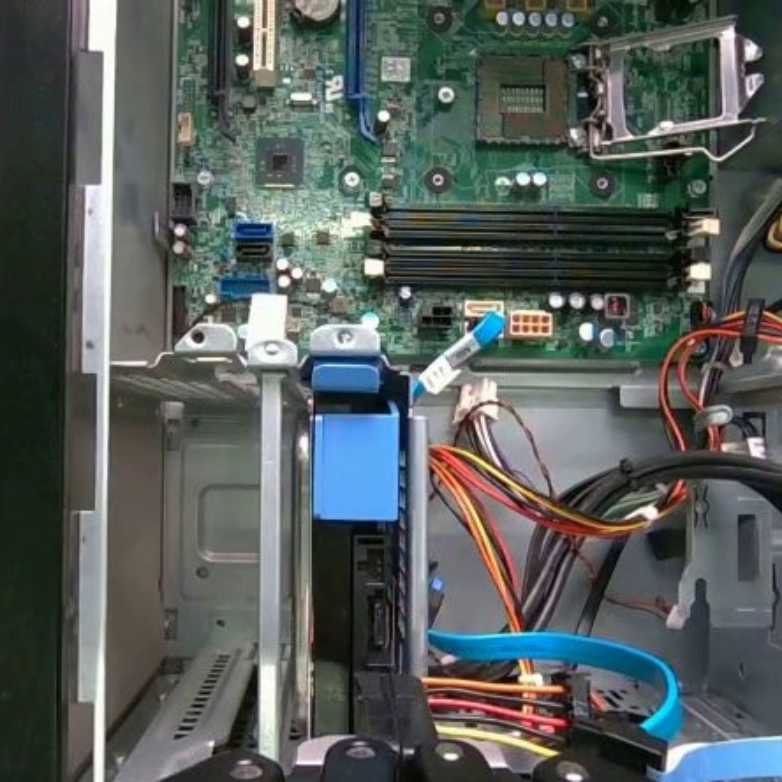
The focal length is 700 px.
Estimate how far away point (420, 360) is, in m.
0.314
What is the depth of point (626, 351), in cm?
31.3
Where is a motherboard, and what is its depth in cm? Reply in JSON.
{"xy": [384, 168], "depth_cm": 31.2}
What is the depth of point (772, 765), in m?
0.132
